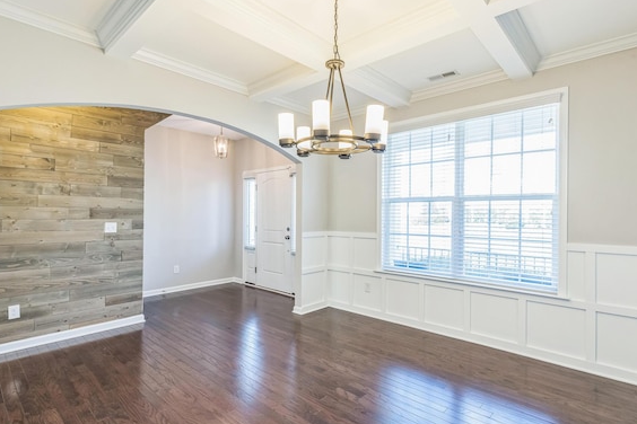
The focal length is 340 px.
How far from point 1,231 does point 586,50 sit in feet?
18.6

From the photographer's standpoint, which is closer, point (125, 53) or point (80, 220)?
point (125, 53)

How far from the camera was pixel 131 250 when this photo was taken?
166 inches

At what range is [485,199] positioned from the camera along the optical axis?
3.71 m

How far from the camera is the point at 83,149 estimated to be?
12.6 feet

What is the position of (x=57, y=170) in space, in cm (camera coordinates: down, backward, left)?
(-45, -365, 283)

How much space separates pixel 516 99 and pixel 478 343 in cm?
254

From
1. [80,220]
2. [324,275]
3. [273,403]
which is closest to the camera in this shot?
[273,403]

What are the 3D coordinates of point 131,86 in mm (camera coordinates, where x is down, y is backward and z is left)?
(-1103, -2963, 1639)

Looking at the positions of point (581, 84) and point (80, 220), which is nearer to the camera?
point (581, 84)

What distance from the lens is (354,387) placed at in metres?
2.76

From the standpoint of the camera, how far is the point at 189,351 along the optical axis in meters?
3.39

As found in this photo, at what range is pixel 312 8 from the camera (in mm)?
2445

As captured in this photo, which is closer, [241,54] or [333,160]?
[241,54]

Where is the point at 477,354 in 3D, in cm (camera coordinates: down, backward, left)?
(141, -345, -157)

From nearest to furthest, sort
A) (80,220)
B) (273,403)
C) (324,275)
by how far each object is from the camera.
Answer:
(273,403)
(80,220)
(324,275)

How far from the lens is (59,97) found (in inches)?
101

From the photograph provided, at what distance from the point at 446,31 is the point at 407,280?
2797 mm

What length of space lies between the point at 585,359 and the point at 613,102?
226cm

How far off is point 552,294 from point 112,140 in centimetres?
501

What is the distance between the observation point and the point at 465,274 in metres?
3.87

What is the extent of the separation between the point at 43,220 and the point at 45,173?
503mm

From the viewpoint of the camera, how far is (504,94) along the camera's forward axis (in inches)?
140
